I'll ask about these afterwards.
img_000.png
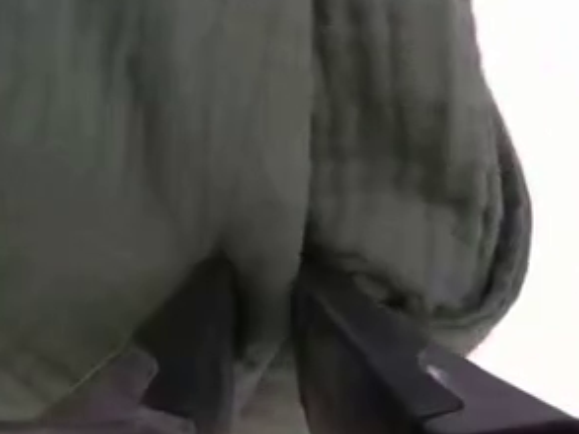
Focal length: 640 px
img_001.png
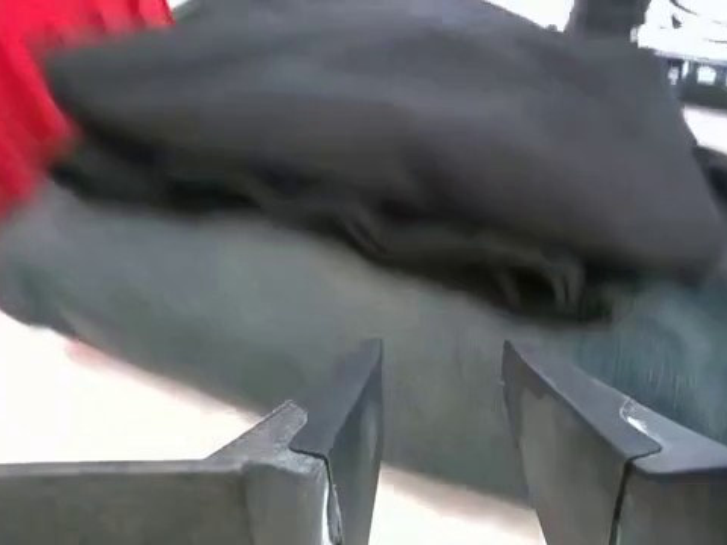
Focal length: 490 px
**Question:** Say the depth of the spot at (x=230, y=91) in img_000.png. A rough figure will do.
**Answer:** 10 centimeters

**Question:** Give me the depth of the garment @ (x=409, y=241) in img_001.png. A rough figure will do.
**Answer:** 16 centimeters

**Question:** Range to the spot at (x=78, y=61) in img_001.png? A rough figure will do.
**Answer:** 18 centimeters

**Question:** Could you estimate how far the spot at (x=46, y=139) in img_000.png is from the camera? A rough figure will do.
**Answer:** 10 centimeters

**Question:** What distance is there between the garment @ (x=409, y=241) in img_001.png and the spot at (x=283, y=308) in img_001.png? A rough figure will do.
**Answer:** 5 centimeters

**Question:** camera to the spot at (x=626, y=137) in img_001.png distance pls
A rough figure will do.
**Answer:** 17 centimeters

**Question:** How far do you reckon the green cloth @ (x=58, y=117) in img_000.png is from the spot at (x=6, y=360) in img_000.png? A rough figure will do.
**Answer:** 5 centimeters

